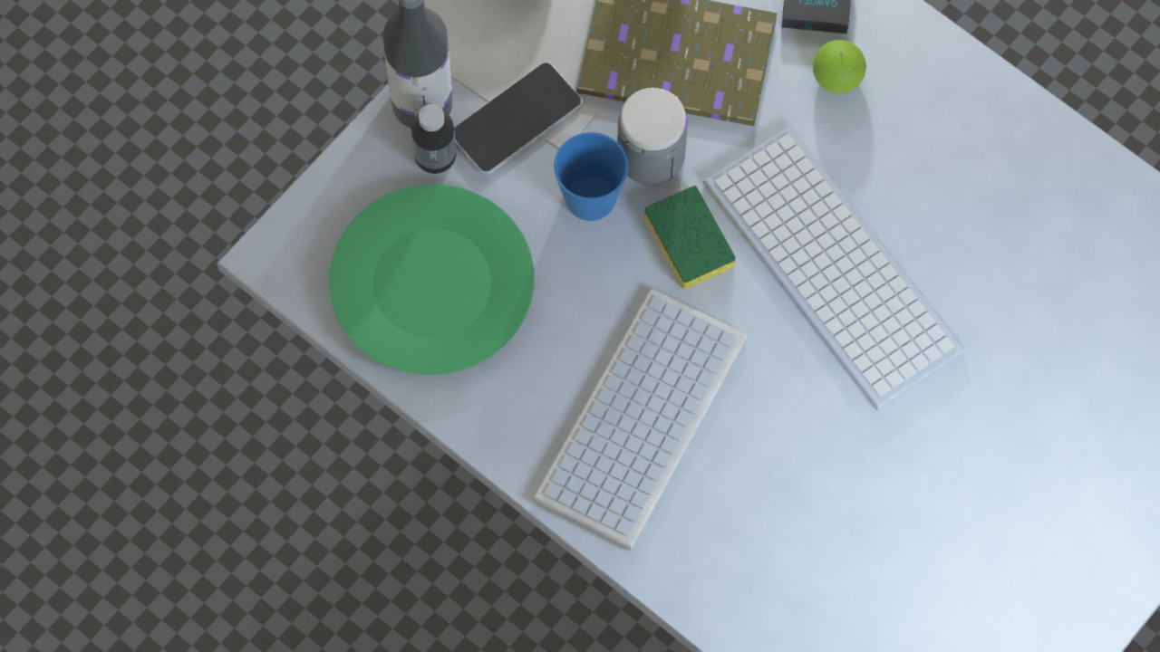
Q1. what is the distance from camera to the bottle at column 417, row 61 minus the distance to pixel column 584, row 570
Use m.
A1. -0.68

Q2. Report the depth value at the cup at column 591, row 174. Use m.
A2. 3.74

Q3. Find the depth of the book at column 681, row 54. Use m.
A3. 3.79

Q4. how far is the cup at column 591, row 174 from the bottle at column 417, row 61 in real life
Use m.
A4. 0.28

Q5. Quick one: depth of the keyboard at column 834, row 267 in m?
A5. 3.69

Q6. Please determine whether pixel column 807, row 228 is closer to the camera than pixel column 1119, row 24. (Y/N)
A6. Y

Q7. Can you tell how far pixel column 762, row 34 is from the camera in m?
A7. 3.80

